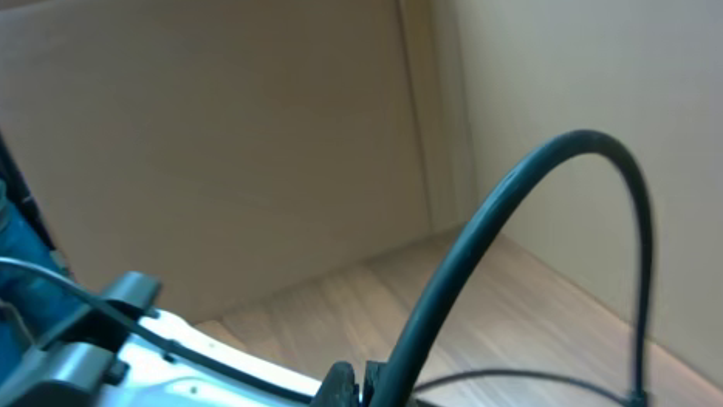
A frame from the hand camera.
Q1. From this vantage point, how far off is the spot at pixel column 424, row 166?
A: 3962 mm B: 524 mm C: 2019 mm D: 1029 mm
A1. D: 1029 mm

Q2. From where this photo was taken, how far away is the spot at pixel column 454, row 123?
A: 562 mm B: 1016 mm
A2. B: 1016 mm

Q3. quick q: the spot at pixel column 703, row 276 farther from cam than the spot at pixel column 463, row 174?
A: Yes B: No
A3. B: No

Q4. Which has the larger depth value, the spot at pixel column 271, row 277 or the spot at pixel column 17, row 31?
A: the spot at pixel column 271, row 277 B: the spot at pixel column 17, row 31
A4. A: the spot at pixel column 271, row 277

Q5. Calculate the distance from the spot at pixel column 454, row 123 to the spot at pixel column 703, row 276.
A: 541 mm B: 1011 mm
A5. A: 541 mm

Q6. Camera distance of the spot at pixel column 626, row 62?
A: 1264 mm B: 597 mm
A6. B: 597 mm

